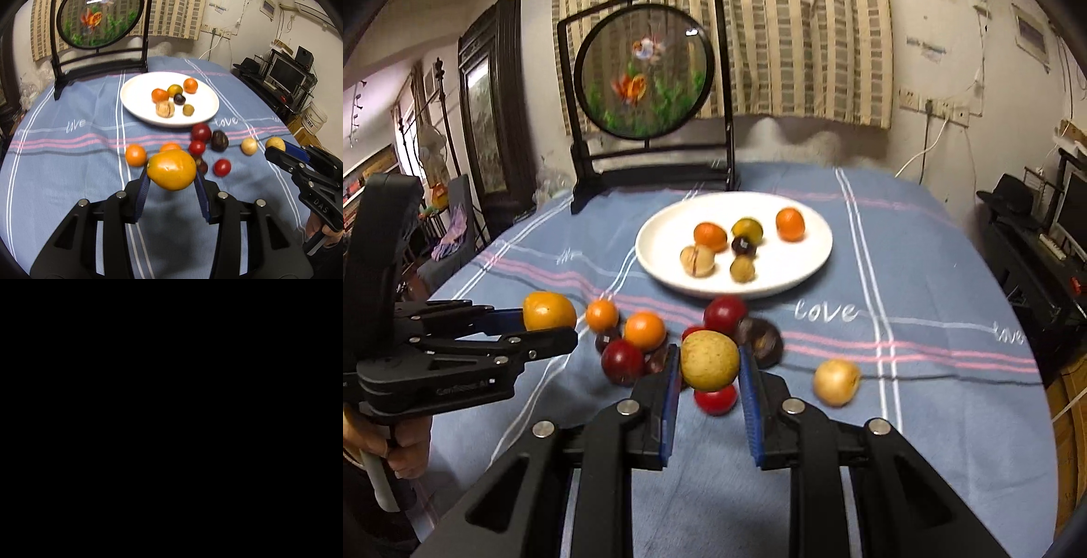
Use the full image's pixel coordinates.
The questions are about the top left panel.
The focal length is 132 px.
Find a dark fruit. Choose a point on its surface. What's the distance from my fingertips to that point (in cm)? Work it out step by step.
Where the fingertips would meet: pixel (170, 170), depth ≈ 13.1 cm
Dark fruit: pixel (219, 140), depth ≈ 23.9 cm
Ahead = object depth - fingertip depth = 23.9 - 13.1 = 10.8 cm
Right of the fingertips ≈ 9.1 cm
Down from the fingertips ≈ -2.6 cm
Straight-line distance = sqrt(ahead^2 + right^2 + down^2) = sqrt(10.8^2 + 9.1^2 + (-2.6)^2) = 14.4 cm
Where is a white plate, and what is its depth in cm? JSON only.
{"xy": [137, 101], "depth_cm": 31.8}
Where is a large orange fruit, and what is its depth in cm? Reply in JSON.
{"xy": [171, 169], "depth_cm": 9.9}
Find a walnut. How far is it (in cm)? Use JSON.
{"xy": [164, 109], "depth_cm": 27.4}
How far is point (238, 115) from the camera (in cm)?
34.0
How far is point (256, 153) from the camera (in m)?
0.259
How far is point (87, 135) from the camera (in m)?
0.221
